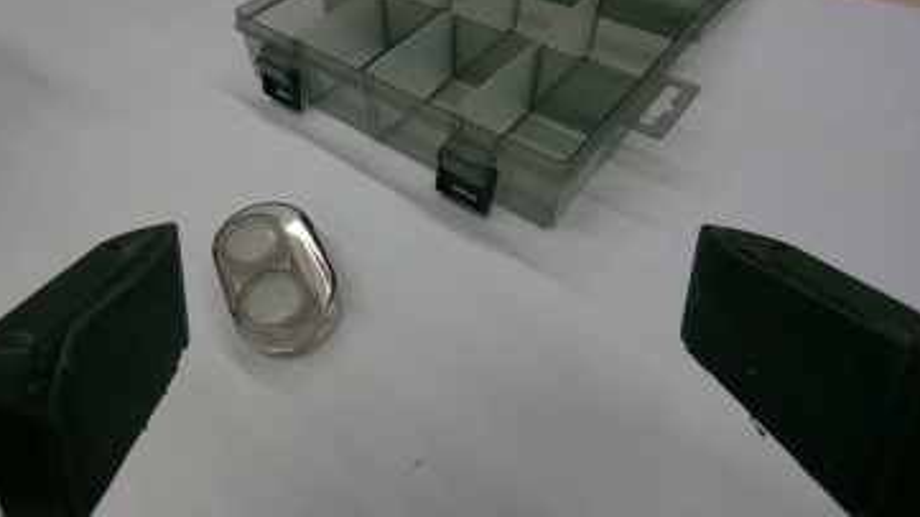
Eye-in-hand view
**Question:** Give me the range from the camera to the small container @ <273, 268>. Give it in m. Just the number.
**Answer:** 0.210

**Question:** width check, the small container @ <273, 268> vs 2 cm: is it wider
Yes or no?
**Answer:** Yes

